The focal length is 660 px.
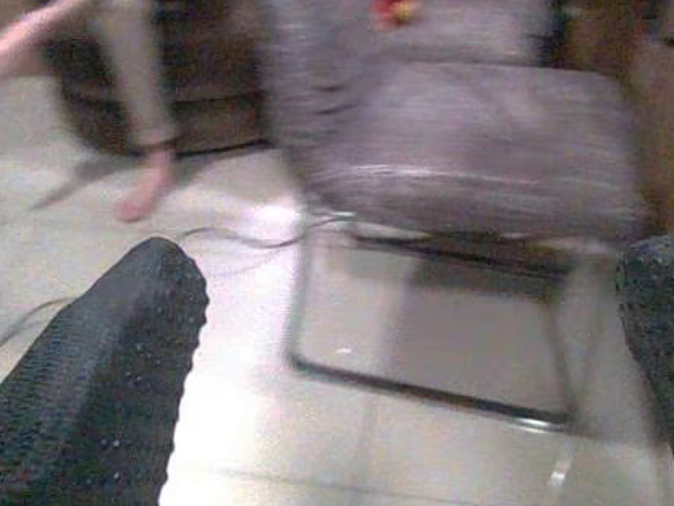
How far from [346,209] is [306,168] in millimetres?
73

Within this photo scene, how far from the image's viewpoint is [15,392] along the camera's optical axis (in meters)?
0.07

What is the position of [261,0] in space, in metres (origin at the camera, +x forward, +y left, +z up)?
(0.738, 0.086, 0.286)

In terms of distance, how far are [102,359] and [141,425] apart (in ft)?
0.04

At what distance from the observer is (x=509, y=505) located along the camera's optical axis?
35.16 inches

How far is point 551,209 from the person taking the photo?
0.78m

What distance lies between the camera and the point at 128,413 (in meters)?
0.07

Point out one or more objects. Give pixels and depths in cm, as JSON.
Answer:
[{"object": "grey woven cantilever chair", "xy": [471, 147], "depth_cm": 84.9}]

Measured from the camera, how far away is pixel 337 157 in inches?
33.17

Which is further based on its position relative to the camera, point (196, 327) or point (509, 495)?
point (509, 495)

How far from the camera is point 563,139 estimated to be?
856mm

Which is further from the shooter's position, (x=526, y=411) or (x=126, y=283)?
(x=526, y=411)

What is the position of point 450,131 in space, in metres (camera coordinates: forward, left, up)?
(0.881, -0.154, 0.164)

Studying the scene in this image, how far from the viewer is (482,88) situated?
38.22 inches

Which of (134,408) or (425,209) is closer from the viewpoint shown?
(134,408)

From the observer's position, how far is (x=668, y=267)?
0.09 m
